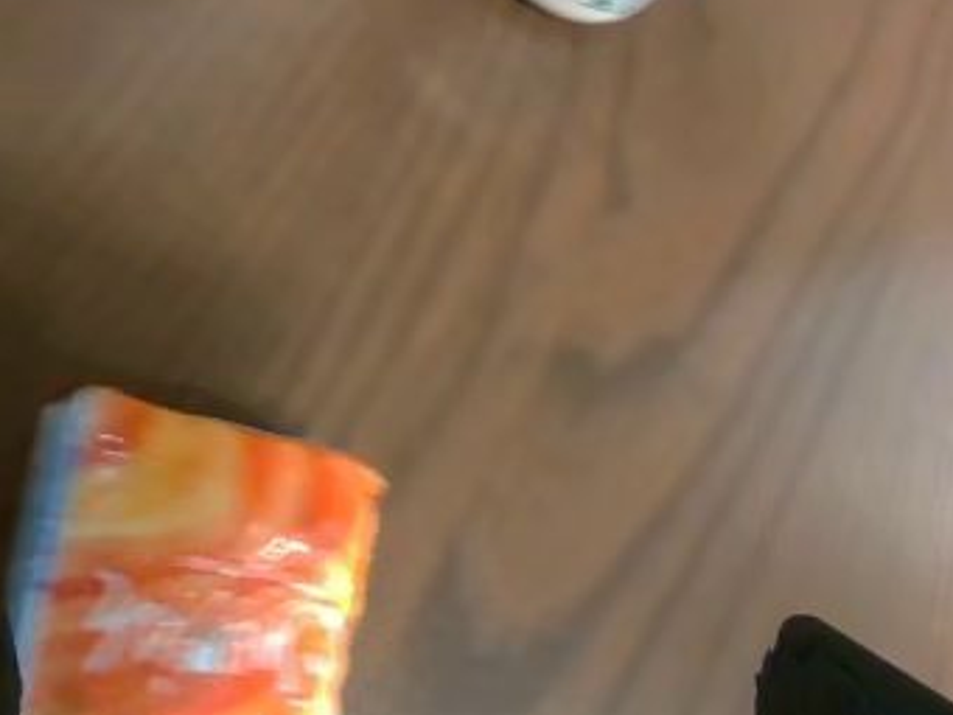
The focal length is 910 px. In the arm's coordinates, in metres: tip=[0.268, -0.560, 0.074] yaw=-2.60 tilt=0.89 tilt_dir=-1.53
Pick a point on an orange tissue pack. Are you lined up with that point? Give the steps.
Orange tissue pack: pixel (197, 534)
Going straight down, the gripper lands at: (225, 648)
Error right in the picture ≈ -0.005 m
Error up in the picture ≈ 0.016 m
Picture right, in the arm's axes = (cos(yaw), sin(yaw)) = (cos(-2.60), sin(-2.60)) = (-0.857, -0.516)
Picture up, in the arm's axes = (-sin(yaw), cos(yaw)) = (0.516, -0.857)
Move = error right × picture right + error up × picture up = -0.005 × (-0.857, -0.516) + 0.016 × (0.516, -0.857) = (0.013, -0.011) m
Target = tip + move = (0.268, -0.560) + (0.013, -0.011) = (0.281, -0.571) m
Length of the move = √(0.013² + (-0.011)²) = 0.017 m
Lined up (within 0.02 m)? 0.017 < 0.02, so yes
